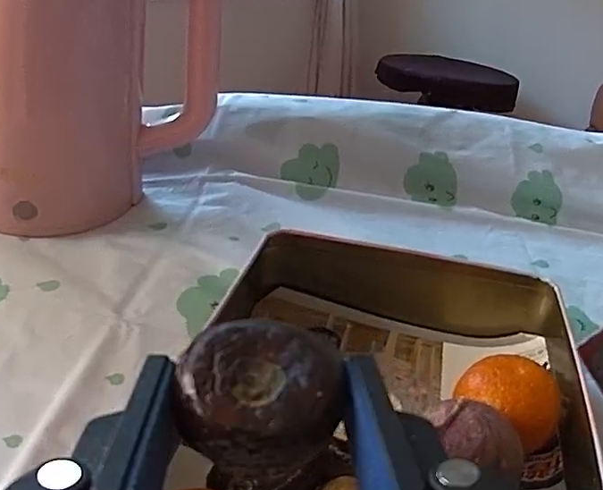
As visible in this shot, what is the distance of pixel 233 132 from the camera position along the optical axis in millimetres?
439

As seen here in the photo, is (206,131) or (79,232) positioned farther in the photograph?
(206,131)

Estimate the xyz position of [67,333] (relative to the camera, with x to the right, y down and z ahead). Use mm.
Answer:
(-117, 45, 254)

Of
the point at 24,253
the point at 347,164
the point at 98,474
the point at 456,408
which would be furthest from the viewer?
the point at 347,164

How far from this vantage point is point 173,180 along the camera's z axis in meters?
0.425

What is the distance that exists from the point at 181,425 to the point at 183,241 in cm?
25.4

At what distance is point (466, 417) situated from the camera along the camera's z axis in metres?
0.165

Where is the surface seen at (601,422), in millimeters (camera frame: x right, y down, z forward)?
(147, 86, 228)

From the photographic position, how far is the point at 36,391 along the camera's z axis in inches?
8.55

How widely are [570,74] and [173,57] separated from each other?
181.7 centimetres

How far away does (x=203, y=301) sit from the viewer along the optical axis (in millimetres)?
294

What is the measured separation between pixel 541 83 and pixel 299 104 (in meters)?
2.281

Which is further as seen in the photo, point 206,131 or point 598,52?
point 598,52

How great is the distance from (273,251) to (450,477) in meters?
0.205

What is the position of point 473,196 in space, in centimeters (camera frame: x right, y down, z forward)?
(14.1, -3.9, 42.8)

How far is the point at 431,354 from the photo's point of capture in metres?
0.268

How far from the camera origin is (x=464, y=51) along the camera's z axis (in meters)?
2.405

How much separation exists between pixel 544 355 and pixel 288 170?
25.1 cm

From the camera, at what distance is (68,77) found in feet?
1.019

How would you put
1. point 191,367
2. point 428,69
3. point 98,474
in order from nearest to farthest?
point 98,474 < point 191,367 < point 428,69

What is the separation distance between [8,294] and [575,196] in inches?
16.90

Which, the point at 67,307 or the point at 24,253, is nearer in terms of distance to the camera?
the point at 67,307

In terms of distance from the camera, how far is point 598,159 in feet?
1.436
